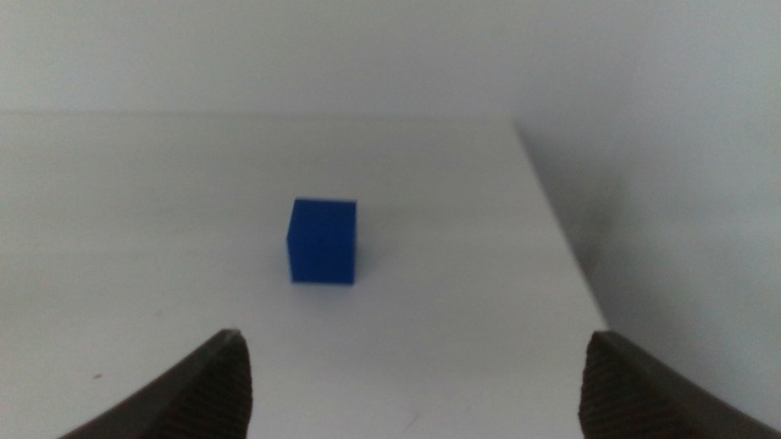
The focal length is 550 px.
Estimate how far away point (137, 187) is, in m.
0.515
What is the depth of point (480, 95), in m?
0.659
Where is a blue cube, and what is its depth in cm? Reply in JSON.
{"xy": [325, 239], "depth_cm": 41.5}
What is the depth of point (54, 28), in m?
0.578
